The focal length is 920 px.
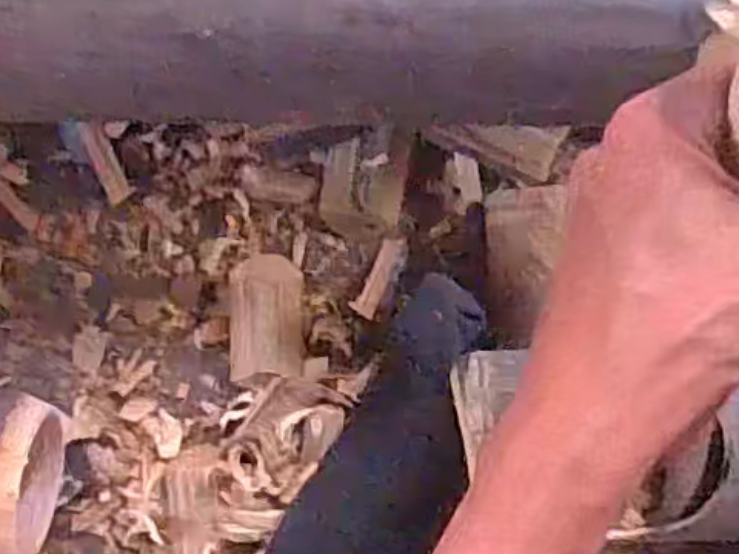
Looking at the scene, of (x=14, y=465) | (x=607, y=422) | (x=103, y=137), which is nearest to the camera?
(x=607, y=422)

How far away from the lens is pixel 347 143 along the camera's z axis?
0.437m

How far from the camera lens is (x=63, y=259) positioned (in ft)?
1.479

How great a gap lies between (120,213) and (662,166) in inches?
11.06

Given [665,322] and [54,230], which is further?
[54,230]

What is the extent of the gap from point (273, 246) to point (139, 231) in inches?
2.65

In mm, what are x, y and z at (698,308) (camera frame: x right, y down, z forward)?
(79, 8, 233)

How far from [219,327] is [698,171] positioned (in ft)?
0.864

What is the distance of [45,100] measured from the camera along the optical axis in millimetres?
430

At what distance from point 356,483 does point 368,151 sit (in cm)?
15.4

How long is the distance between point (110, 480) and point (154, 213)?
0.139 metres

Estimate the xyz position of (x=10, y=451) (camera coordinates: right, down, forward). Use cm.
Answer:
(-13.7, 6.6, 33.4)

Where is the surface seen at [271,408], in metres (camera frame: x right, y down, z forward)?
(-0.048, 0.064, 0.445)

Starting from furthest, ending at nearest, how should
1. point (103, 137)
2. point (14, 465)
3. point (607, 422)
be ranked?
point (103, 137) → point (14, 465) → point (607, 422)

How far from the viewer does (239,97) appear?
432mm

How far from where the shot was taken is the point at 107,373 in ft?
1.497

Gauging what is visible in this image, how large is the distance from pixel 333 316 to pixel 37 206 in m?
0.159

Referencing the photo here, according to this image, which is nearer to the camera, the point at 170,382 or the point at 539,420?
the point at 539,420

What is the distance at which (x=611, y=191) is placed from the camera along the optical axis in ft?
0.830

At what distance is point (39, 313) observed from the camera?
0.455 metres

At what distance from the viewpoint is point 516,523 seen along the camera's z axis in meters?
0.229

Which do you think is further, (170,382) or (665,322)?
(170,382)

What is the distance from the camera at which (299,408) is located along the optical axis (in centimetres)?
44.8
